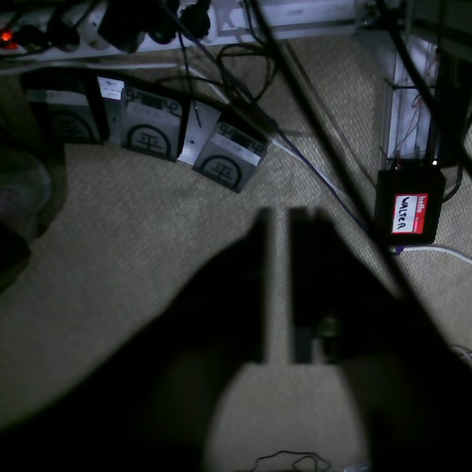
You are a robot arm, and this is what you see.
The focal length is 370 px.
Prompt: To pick up the black box, how wide is it across, in centimetres? Digits only.
Response: 10.2

Prompt: Which is farther out, the power strip or the black box?
Response: black box

